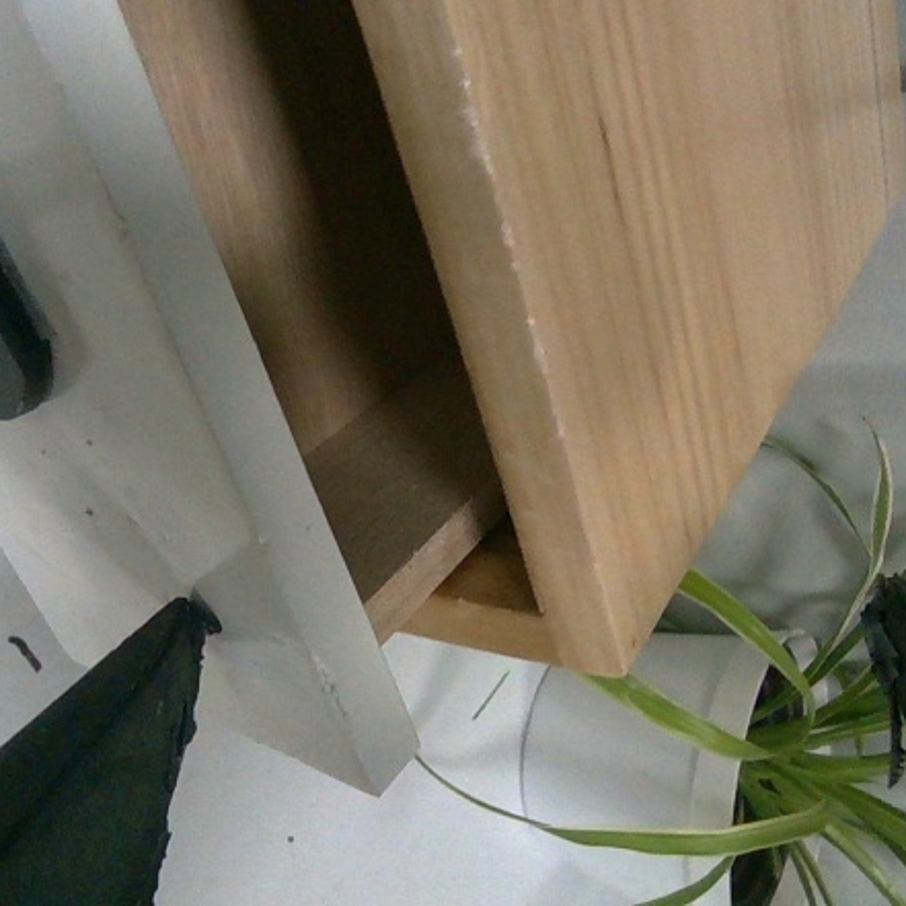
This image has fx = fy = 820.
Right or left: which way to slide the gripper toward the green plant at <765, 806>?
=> right
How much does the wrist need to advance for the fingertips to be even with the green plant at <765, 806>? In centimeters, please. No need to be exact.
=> 17
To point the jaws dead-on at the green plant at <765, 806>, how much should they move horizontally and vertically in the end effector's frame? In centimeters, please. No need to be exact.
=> right by 15, then down by 28
